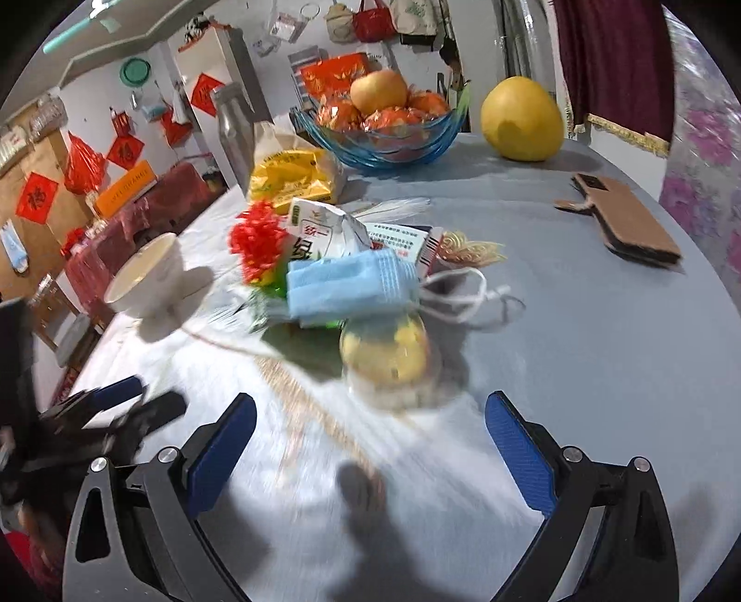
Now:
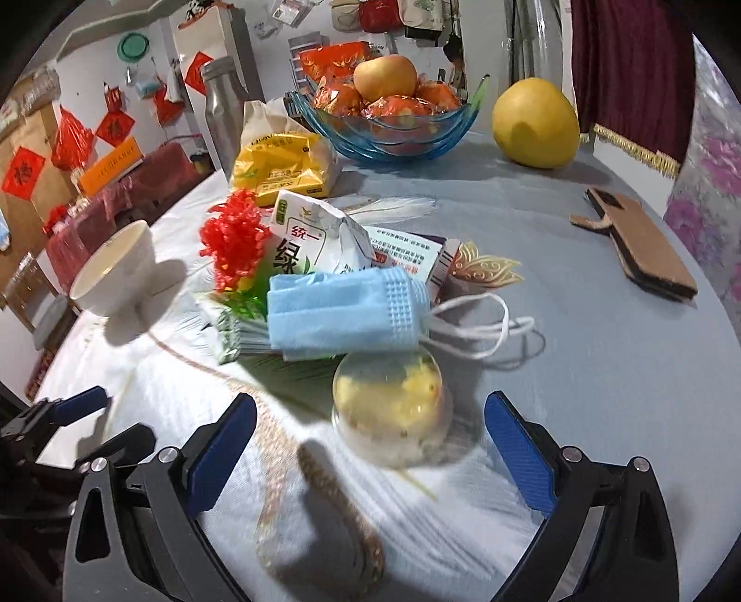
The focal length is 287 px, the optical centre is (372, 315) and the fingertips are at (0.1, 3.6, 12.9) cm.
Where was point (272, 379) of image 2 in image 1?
[293, 351]
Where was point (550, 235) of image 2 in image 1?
[536, 219]
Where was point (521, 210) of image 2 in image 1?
[509, 201]
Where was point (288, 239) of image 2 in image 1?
[302, 237]
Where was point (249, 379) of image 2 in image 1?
[273, 353]
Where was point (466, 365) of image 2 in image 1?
[452, 328]
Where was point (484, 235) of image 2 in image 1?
[473, 225]
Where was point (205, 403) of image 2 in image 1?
[235, 378]
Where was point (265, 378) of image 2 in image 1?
[286, 351]
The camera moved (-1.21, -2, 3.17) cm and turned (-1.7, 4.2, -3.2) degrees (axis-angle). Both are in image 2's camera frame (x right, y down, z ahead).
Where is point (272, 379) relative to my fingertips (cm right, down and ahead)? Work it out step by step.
Match in image 1: (293, 351)
Lens distortion: small
Without the rotation = (293, 351) rotated by (1.7, -4.2, 3.2) degrees = (268, 338)
Shift in y = 338 - 379 = -41 px
Pixels from centre = 338 - 315 = 23 px
Depth = (focal length * move down - pixels from centre * move ahead) / shift = (287 * (-2) - 23 * 3.17) / (-41) = (-574 - 72.91) / (-41) = -646.91 / (-41) = 15.8 cm
Right of the camera: about -5.9 cm
Down from the camera: about 3.8 cm
From the fingertips = (right, down, depth) - fingertips = (-5.9, 3.8, 15.8) - (0.1, 3.6, 12.9) = (-6.0, 0.2, 2.9) cm
Would the fingertips close on that exact spot? no
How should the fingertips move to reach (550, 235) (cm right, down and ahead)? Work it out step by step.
Match in image 1: (536, 219)
Lens distortion: too large to triangulate
Depth: about 20.7 cm
Right of the camera: about 15.5 cm
Down from the camera: about -7.0 cm
From the fingertips = (right, down, depth) - fingertips = (15.5, -7.0, 20.7) - (0.1, 3.6, 12.9) = (15.4, -10.6, 7.8) cm
Would the fingertips close on that exact spot? no
